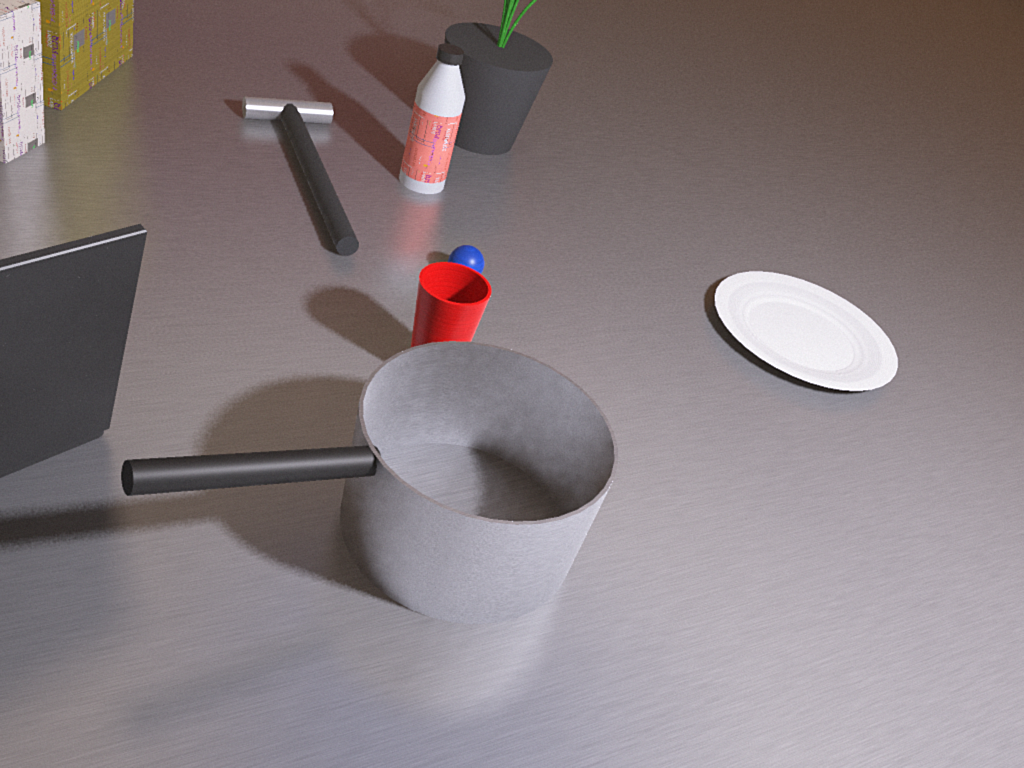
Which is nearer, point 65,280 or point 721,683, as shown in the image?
point 65,280

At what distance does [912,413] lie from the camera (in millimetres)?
1134

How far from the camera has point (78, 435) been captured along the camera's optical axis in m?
0.775

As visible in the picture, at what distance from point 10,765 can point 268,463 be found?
228 mm

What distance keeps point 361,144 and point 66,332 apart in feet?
2.245

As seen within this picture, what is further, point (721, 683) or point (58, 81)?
point (58, 81)

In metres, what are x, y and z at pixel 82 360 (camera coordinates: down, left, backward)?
(-0.017, 0.303, -0.708)

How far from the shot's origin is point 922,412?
3.745 ft

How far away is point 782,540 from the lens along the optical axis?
0.914 metres

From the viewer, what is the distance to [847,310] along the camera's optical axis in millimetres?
1254

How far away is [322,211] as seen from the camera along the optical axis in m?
1.116

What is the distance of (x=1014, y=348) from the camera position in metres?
1.320

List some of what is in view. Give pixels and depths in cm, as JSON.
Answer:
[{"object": "pot", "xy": [458, 456], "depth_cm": 88.4}, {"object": "bottle", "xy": [434, 124], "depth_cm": 117.8}]

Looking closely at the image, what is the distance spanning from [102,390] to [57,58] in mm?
565

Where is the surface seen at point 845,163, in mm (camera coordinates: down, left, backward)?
(-368, -557, -1676)

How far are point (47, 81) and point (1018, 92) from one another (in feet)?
6.781

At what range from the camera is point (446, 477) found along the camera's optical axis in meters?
0.860

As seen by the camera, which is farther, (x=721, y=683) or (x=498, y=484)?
(x=498, y=484)
